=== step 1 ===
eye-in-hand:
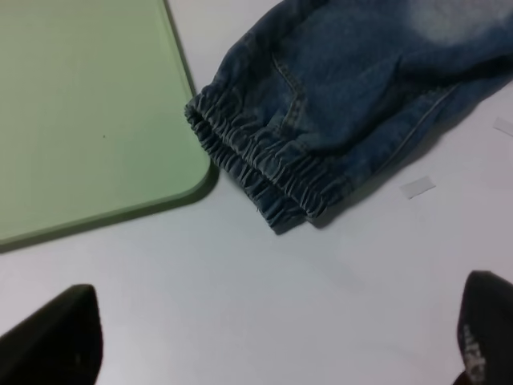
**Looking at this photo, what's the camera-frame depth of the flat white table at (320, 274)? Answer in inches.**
Estimated at 14.4 inches.

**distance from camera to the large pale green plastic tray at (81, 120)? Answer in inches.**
That's 17.2 inches.

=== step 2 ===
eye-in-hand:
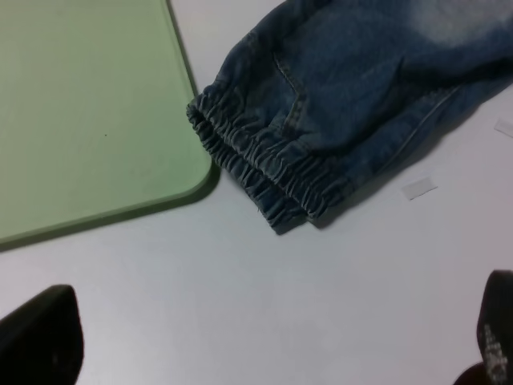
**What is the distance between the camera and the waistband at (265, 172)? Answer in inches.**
About 14.3 inches.

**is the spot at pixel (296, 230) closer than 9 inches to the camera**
No

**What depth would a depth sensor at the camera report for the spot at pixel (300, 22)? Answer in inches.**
The spot at pixel (300, 22) sits about 17.3 inches away.

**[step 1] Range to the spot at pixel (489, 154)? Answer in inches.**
I'd say 16.4 inches.

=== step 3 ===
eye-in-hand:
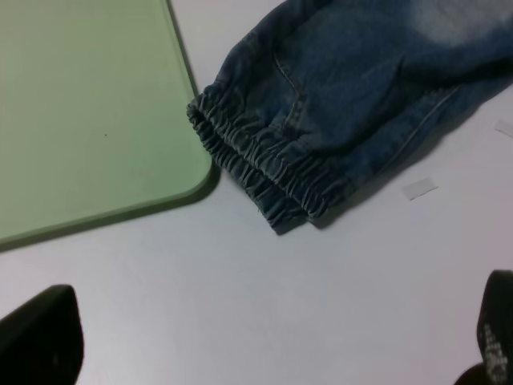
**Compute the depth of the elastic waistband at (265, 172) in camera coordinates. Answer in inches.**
Looks like 14.3 inches.

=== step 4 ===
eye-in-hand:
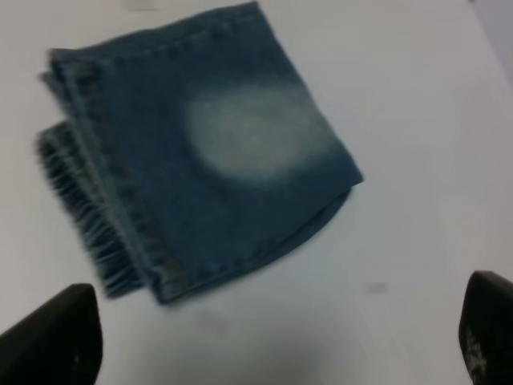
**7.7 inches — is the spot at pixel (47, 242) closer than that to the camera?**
No

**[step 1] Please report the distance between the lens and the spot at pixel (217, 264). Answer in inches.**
14.5 inches or so.

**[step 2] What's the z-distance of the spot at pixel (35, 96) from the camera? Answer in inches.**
I'd estimate 17.7 inches.

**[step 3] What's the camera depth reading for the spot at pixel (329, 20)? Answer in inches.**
Somewhere near 17.4 inches.

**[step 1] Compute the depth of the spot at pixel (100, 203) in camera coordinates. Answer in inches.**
About 15.5 inches.

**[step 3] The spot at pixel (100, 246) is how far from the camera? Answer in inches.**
Roughly 14.8 inches.

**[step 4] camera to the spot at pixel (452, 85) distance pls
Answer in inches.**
Around 21.5 inches.

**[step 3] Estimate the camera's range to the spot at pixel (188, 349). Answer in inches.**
The spot at pixel (188, 349) sits about 13.3 inches away.

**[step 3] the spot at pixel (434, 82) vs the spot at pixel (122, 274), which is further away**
The spot at pixel (434, 82).

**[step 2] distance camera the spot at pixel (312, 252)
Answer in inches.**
The camera is 14.7 inches from the spot at pixel (312, 252).

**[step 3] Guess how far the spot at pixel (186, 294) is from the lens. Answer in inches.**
Maybe 14.0 inches.

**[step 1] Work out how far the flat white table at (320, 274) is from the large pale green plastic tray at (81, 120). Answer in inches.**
About 9.8 inches apart.

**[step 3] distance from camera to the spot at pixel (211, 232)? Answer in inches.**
Estimated at 15.1 inches.

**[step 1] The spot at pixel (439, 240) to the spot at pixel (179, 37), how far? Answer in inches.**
roughly 12.3 inches

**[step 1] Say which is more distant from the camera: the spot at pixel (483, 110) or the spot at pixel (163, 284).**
Looks like the spot at pixel (483, 110).

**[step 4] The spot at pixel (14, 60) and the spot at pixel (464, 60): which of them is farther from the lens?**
Probably the spot at pixel (464, 60).

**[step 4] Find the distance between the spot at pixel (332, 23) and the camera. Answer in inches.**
Its depth is about 19.6 inches.

